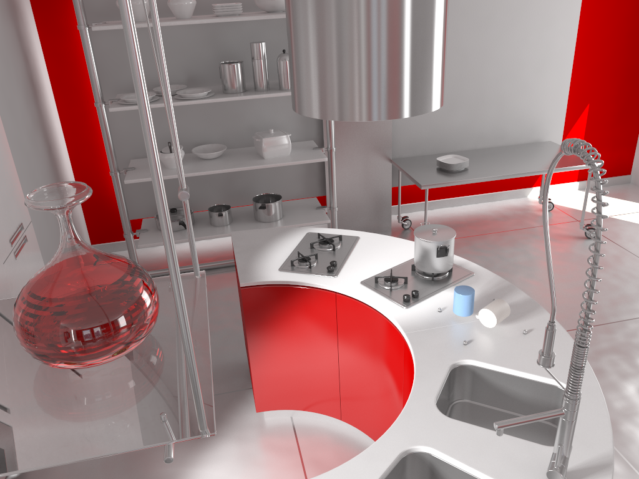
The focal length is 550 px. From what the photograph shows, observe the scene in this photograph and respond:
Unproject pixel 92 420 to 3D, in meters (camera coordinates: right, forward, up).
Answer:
(-0.30, 0.74, -0.24)

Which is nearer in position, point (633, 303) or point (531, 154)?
point (633, 303)

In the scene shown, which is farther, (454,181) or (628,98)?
(628,98)

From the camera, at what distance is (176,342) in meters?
0.89

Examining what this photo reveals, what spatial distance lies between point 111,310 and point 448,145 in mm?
4520

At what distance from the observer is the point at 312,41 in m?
2.04

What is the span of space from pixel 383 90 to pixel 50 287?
1525mm

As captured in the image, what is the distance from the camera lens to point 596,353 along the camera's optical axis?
337 cm

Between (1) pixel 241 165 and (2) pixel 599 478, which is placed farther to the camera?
(1) pixel 241 165

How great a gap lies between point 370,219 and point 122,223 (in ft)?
6.95

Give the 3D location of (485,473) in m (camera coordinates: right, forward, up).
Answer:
(0.46, 1.54, -0.65)

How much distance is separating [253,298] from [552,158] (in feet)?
10.4

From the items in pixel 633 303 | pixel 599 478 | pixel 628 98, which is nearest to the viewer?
pixel 599 478

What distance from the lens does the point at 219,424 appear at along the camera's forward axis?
2985mm

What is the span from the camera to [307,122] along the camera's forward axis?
4604 millimetres

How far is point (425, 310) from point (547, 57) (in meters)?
3.51

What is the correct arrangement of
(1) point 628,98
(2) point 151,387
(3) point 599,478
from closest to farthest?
(2) point 151,387 → (3) point 599,478 → (1) point 628,98

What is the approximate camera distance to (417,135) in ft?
16.0

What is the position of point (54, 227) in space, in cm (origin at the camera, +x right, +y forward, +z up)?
(-188, 392, 8)

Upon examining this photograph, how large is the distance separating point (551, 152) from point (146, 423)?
475 cm

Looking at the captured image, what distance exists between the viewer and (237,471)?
269cm

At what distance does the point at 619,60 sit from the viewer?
17.4 ft

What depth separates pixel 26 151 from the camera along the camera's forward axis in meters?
3.55
